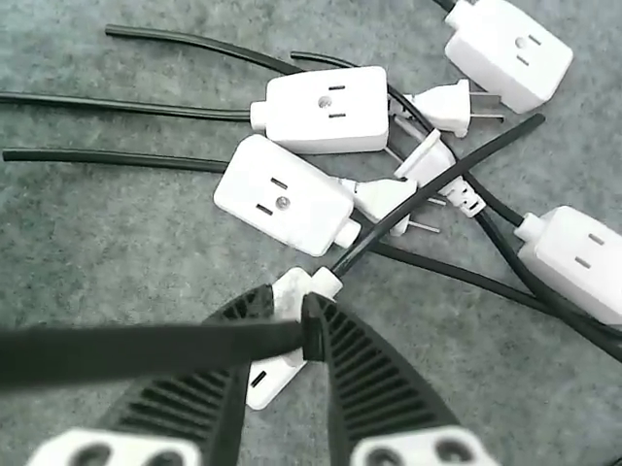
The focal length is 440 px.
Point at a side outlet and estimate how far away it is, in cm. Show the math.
Pixel: (572, 252)
Endpoints: (558, 291), (604, 224)
Apparent span = sqrt((604 - 558)**2 + (291 - 224)**2) = 81 px
Real span ~ 3.1 cm
Distance = focal length * real span / apparent span = 440 * 3.1 / 81 = 16.8 cm
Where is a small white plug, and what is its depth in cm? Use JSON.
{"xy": [313, 282], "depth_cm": 16.1}
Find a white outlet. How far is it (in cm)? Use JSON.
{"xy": [271, 378], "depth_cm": 16.2}
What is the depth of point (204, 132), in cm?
18.8
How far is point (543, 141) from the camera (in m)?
0.197
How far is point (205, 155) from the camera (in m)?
0.187
